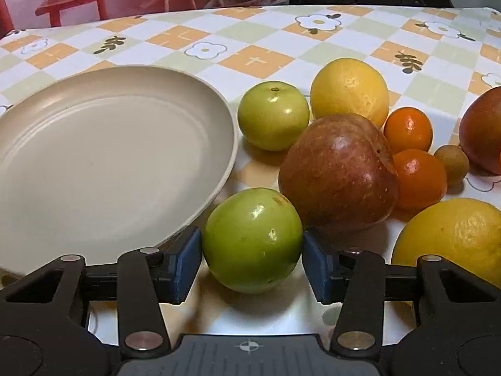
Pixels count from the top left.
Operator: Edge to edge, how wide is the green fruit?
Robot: I'd say 4.4 centimetres.
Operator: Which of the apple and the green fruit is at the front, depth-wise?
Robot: I'd say the green fruit.
